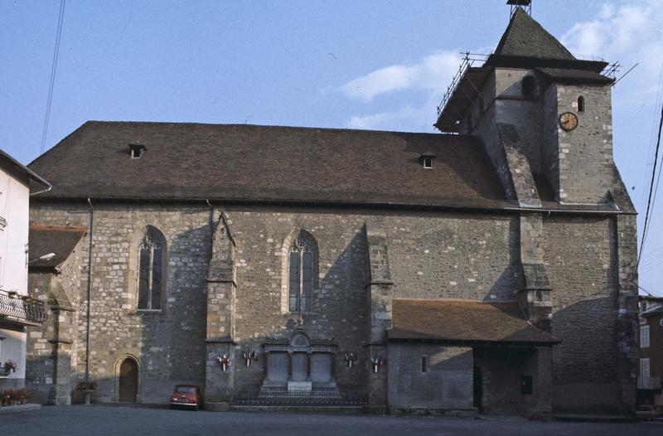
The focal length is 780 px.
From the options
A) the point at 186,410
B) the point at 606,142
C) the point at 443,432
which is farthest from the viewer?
the point at 606,142

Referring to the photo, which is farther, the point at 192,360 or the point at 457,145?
the point at 457,145

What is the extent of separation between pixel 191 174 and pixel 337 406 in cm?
1142

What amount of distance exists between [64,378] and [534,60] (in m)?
24.9

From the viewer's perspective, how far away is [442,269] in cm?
3259

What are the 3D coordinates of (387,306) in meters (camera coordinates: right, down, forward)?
(2.15, 3.39, 30.08)

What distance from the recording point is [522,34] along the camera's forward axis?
1508 inches

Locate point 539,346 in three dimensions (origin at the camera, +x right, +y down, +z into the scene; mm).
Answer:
(7871, 4886, 29688)

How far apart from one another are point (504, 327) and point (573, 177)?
7973 mm

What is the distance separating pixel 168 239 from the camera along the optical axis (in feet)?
104

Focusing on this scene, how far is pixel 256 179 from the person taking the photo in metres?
33.1

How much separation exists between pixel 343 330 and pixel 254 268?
4423 mm

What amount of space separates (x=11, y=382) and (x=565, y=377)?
836 inches

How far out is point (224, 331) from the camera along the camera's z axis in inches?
1171

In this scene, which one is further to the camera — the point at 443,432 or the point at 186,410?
the point at 186,410

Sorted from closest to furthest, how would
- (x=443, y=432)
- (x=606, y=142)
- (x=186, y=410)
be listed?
1. (x=443, y=432)
2. (x=186, y=410)
3. (x=606, y=142)

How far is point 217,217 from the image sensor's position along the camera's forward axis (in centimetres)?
3189

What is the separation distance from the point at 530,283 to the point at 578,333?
3150mm

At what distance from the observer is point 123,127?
36125mm

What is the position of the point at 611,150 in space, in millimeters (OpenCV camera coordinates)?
(12368, -2987, 34625)

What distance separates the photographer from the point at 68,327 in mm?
29203

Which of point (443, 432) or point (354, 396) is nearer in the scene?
point (443, 432)

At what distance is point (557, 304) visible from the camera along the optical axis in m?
32.8
